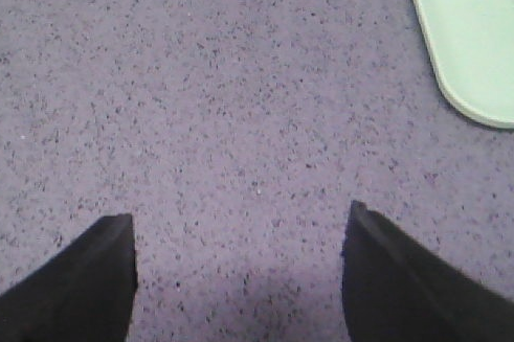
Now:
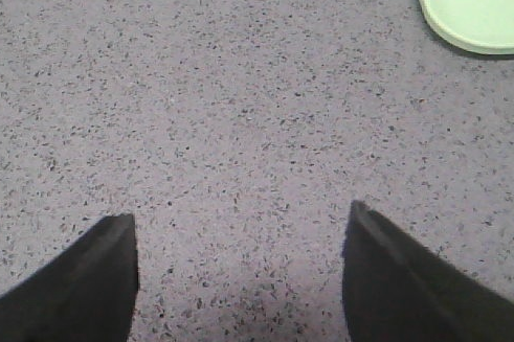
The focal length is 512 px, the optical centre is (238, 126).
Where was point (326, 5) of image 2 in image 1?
[337, 69]
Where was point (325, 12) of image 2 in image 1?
[336, 76]
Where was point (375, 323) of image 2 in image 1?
on the gripper
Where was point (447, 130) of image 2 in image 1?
[460, 209]
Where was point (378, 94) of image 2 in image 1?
[390, 168]
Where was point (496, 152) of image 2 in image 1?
[510, 234]
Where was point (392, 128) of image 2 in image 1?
[404, 206]
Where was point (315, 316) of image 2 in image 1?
out of view
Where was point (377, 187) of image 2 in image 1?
hidden
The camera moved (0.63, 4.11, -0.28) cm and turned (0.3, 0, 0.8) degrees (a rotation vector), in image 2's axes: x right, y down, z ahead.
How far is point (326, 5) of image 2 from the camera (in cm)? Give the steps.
Match in image 1: (337, 69)
Lens distortion: small
Without the rotation = (337, 69) rotated by (-0.3, 0, -0.8) degrees = (336, 70)
Disparity in y = 70 - 5 = 65 px
Pixels from centre = 70 - 126 = -56 px
Depth = (focal length × move down - pixels from centre × move ahead) / disparity = (512 × 4.11 - (-56) × (-0.28)) / 65 = (2104.32 - 15.68) / 65 = 2088.64 / 65 = 32.1 cm
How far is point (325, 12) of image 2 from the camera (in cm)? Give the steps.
Match in image 1: (336, 76)
Lens distortion: small
Without the rotation = (336, 76) rotated by (-0.3, 0, -0.8) degrees = (335, 77)
Disparity in y = 77 - 12 = 65 px
Pixels from centre = 77 - 126 = -49 px
Depth = (focal length × move down - pixels from centre × move ahead) / disparity = (512 × 4.11 - (-49) × (-0.28)) / 65 = (2104.32 - 13.72) / 65 = 2090.6 / 65 = 32.2 cm
